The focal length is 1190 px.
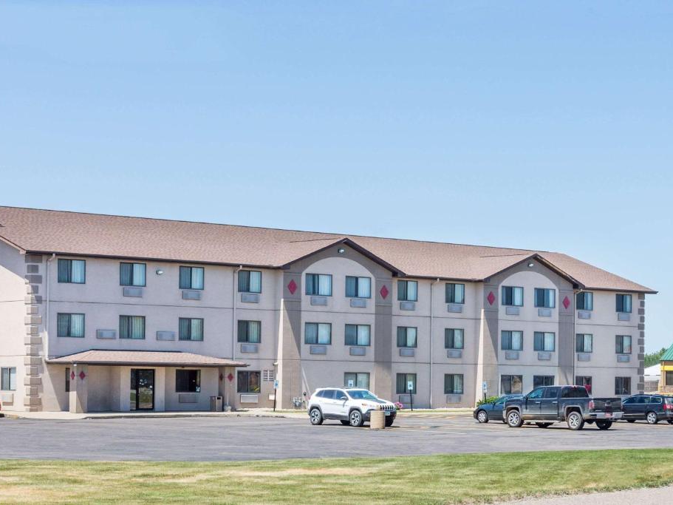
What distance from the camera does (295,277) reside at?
68.8m

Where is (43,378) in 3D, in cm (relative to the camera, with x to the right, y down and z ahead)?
(-1482, 638, 6016)

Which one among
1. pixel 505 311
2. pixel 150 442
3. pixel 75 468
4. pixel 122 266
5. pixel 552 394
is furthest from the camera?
pixel 505 311

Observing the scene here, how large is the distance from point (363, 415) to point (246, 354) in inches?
775

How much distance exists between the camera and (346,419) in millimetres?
49625

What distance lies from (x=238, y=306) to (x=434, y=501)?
48.1 m

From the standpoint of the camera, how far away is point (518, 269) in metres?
77.7

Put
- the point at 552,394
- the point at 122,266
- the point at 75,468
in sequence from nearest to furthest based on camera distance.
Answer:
1. the point at 75,468
2. the point at 552,394
3. the point at 122,266

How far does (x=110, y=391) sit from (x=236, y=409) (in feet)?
23.9

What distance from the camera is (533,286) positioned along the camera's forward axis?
7850 centimetres

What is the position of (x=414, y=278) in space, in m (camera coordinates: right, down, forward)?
(4.85, 1.60, 73.75)

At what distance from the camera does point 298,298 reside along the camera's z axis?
68.9 meters

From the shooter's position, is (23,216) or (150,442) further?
(23,216)

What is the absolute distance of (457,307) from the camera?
249 feet

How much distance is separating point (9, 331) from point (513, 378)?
107 feet

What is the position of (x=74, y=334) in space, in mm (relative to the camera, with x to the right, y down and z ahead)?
(-13558, 4252, 61723)

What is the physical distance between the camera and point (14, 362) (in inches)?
2407

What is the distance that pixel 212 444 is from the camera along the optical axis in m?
33.8

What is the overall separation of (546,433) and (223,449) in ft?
52.5

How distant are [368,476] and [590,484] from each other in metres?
4.33

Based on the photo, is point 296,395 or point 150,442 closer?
point 150,442

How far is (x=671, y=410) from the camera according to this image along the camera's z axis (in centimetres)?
5515

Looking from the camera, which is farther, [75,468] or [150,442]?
[150,442]
